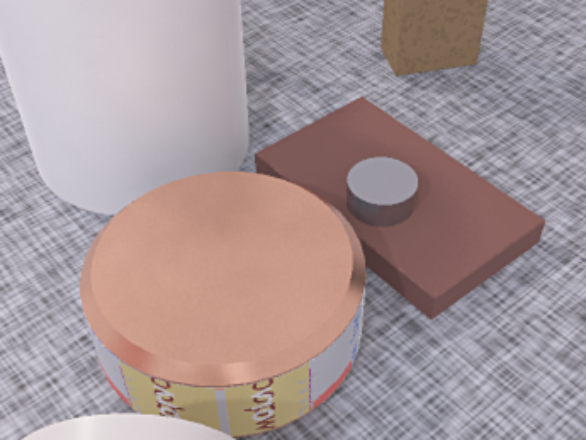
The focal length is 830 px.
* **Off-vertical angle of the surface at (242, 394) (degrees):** 0°
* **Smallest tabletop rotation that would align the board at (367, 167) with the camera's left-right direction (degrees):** 50°
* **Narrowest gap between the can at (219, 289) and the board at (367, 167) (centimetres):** 1.1 cm
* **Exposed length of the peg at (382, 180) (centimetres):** 1.0 cm
